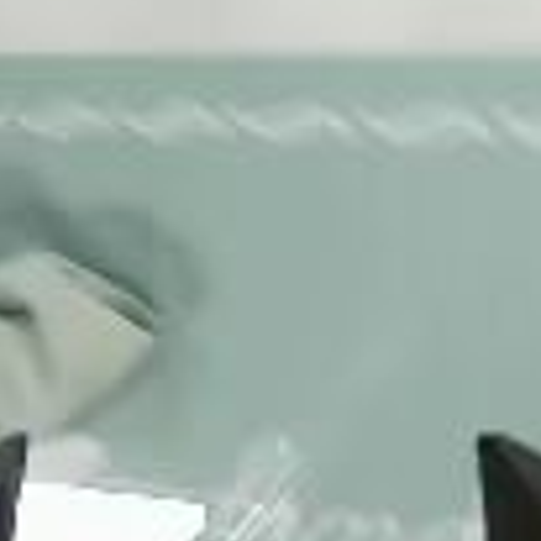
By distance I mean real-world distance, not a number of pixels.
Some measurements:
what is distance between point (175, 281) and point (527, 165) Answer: 4.3 inches
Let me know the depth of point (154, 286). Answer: 14.1 inches
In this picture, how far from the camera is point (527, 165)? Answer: 11.9 inches
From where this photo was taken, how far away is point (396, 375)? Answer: 13.2 inches
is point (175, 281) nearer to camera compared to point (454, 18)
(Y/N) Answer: N
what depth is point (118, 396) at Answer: 14.8 inches
